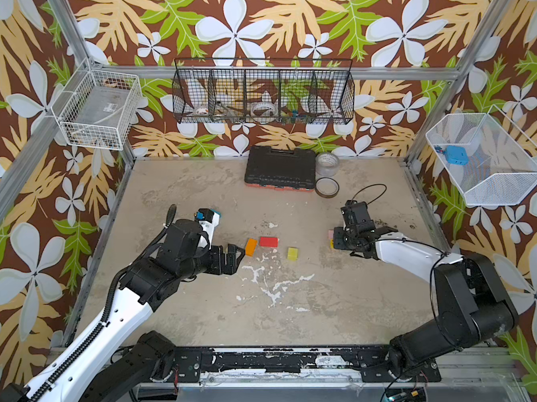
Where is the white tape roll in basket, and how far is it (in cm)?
(260, 108), 99.8 cm
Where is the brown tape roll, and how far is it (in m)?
(325, 187), 1.120 m
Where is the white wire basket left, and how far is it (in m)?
(97, 108), 0.877 m
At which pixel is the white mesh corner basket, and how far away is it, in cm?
(490, 163), 83.1 cm
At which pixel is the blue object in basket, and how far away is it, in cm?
(456, 154), 87.3 cm
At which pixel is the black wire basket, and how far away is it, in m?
(221, 90), 0.991 m
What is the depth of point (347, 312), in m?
0.848
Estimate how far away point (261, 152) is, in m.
1.194
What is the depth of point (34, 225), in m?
0.716
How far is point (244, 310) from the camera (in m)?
0.850
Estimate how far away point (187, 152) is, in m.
1.249
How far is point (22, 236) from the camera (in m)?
0.675
